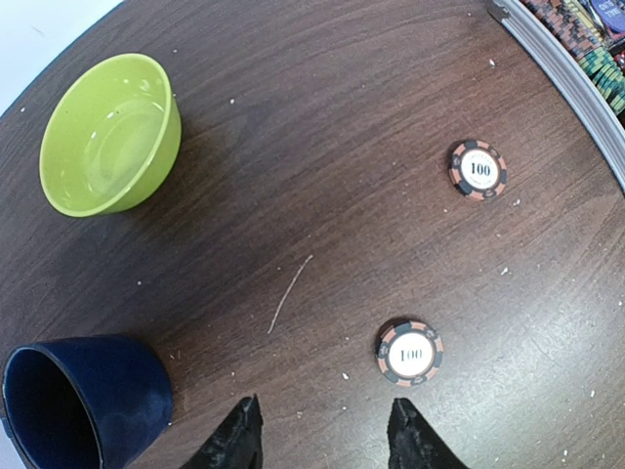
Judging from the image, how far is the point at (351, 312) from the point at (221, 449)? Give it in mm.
approximately 138 mm
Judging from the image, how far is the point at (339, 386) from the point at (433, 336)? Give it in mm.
approximately 65 mm
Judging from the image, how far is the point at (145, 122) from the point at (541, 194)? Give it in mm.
approximately 291 mm
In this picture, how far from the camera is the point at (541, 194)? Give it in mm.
approximately 193 mm
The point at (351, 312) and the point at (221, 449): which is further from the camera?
the point at (351, 312)
